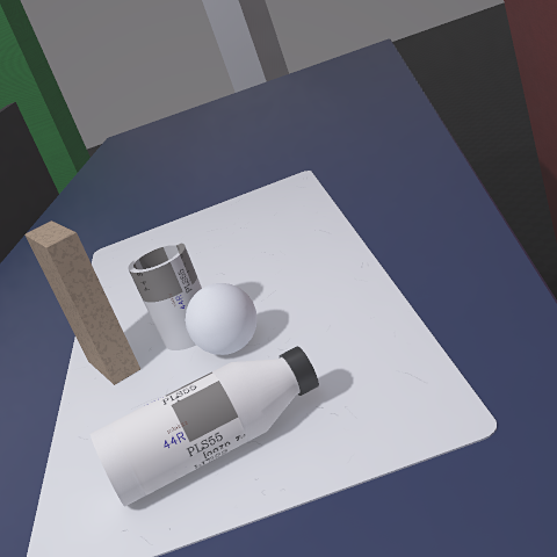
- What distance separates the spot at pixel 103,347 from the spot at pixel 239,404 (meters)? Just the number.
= 0.191
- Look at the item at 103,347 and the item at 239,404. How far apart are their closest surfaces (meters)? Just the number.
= 0.133
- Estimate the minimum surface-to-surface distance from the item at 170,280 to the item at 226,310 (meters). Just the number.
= 0.011
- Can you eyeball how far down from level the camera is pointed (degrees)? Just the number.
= 23
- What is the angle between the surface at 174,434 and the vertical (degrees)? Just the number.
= 31
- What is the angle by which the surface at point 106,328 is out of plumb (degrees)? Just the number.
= 0
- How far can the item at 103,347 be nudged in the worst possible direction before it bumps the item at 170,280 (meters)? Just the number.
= 0.028
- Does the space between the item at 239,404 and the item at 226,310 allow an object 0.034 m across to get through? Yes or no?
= Yes.
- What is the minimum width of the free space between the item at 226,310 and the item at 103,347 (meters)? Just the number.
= 0.055
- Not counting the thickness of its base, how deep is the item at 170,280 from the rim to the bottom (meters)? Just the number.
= 0.075
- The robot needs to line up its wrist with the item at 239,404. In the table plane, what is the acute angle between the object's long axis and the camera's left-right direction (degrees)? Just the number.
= 23
